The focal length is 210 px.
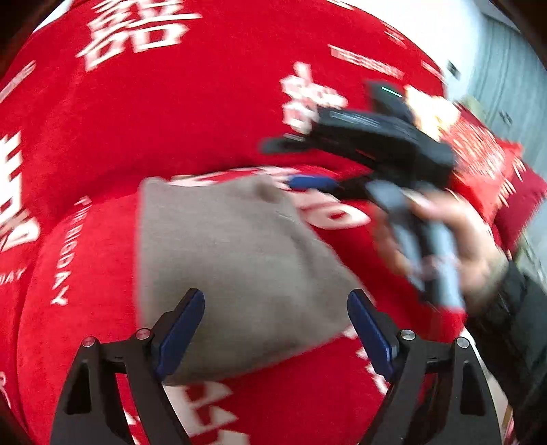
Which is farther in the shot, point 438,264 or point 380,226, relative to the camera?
point 380,226

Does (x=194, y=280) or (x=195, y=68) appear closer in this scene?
(x=194, y=280)

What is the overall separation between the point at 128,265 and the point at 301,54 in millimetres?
542

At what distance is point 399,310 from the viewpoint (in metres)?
0.228

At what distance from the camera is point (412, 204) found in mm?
128

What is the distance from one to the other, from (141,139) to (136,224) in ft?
0.517

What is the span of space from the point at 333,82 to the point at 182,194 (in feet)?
1.484

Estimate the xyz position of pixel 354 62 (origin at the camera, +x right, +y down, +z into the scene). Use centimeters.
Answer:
(21.9, -47.9, 41.4)

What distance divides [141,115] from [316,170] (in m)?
0.415

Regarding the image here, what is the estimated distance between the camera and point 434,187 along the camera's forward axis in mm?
119

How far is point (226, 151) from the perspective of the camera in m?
0.395

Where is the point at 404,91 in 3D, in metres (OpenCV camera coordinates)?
(0.454, -0.500, 0.514)

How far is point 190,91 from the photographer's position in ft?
0.984

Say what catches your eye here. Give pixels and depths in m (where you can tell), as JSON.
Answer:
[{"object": "red embroidered cushion", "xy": [485, 161]}, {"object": "red sofa cover", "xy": [191, 113], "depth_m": 0.321}, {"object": "grey knit garment", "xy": [232, 260], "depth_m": 0.217}]

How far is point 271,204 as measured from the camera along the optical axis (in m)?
0.293

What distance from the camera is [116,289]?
0.202 meters

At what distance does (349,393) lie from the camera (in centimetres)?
16.2

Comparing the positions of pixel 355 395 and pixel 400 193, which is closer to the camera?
pixel 400 193
